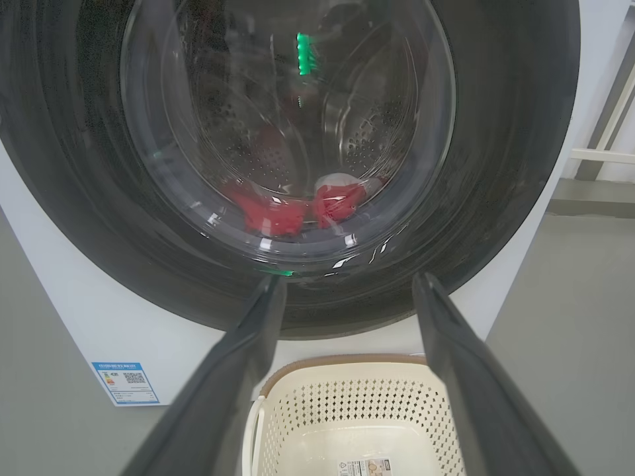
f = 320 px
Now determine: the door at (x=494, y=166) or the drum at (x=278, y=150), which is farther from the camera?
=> the drum
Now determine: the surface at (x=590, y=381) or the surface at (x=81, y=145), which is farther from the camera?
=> the surface at (x=590, y=381)
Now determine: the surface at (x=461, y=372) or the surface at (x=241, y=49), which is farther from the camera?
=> the surface at (x=241, y=49)
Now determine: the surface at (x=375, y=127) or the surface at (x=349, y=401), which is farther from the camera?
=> the surface at (x=349, y=401)
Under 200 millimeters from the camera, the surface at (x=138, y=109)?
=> no
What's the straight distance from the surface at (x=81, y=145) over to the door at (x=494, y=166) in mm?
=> approx. 385 millimeters
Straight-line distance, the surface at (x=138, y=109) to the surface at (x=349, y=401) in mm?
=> approx. 503 millimeters
